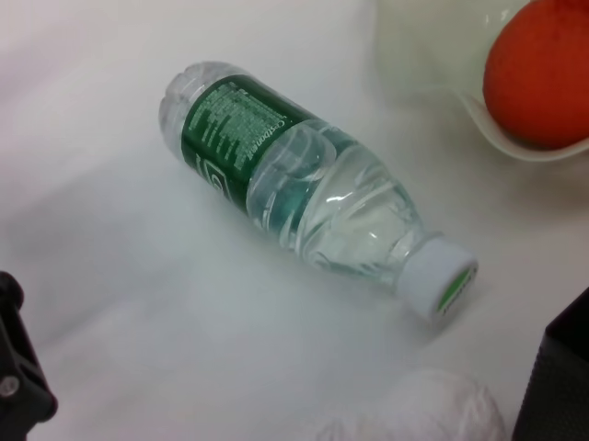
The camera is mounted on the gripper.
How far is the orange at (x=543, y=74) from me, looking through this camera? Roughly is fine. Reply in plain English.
That's 9 inches.
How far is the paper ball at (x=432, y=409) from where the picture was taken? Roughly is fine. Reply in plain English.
Depth: 9 inches.
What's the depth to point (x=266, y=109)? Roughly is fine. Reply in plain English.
Its depth is about 10 inches.
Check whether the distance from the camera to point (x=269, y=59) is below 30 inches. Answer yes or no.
Yes
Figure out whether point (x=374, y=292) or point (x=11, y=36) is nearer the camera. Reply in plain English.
Point (x=374, y=292) is closer to the camera.
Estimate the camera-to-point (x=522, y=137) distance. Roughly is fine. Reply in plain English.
10 inches from the camera.
